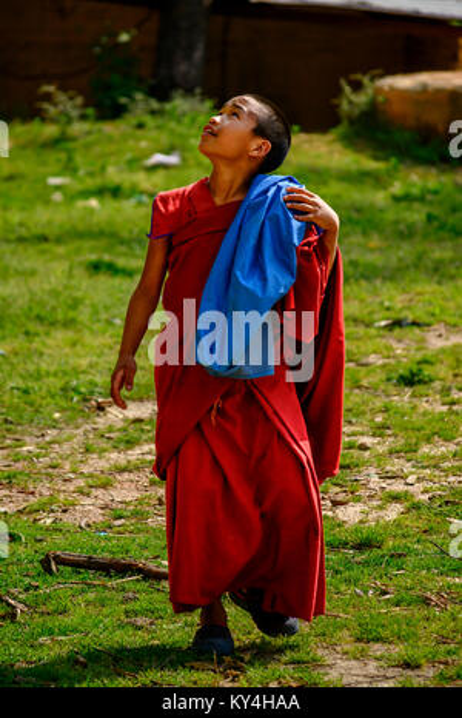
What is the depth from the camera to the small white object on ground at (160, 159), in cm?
2345.3
